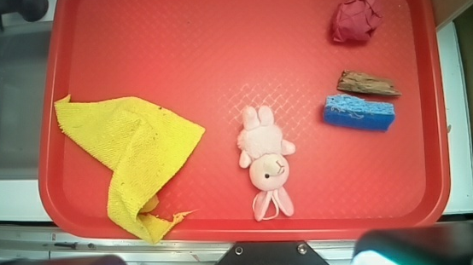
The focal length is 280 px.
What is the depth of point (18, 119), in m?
0.284
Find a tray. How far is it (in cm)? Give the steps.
Pixel: (245, 229)
Opposite edges: (44, 97), (442, 97)
Size in pixels = 442 - 44 = 398 px
Real size ~ 40.9 cm
Distance from the camera = focal length * real size / size in pixels = 280 * 40.9 / 398 = 28.8 cm
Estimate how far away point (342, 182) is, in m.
0.288
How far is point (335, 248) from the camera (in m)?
0.284
